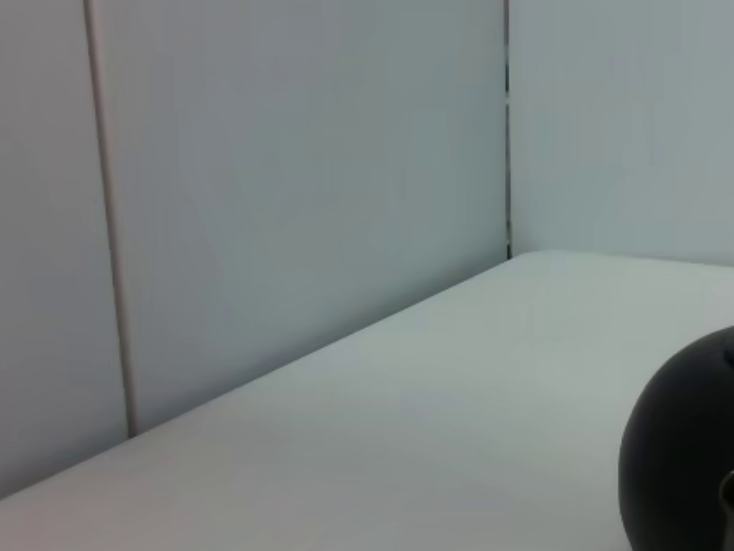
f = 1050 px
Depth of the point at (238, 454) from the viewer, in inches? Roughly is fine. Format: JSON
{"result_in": 19}
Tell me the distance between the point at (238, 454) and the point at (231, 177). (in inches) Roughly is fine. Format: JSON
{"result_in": 6}
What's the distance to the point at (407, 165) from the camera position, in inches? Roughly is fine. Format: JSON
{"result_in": 27}
